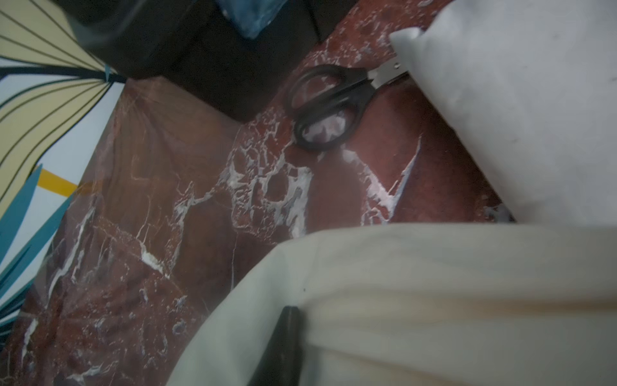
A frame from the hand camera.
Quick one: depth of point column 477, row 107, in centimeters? approximately 10.3cm
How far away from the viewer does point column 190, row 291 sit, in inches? approximately 8.0in
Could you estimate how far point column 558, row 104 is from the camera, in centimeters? approximately 8.3cm
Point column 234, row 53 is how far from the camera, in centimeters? approximately 13.4cm
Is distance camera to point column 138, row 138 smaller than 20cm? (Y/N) N
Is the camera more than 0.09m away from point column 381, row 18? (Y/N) Y
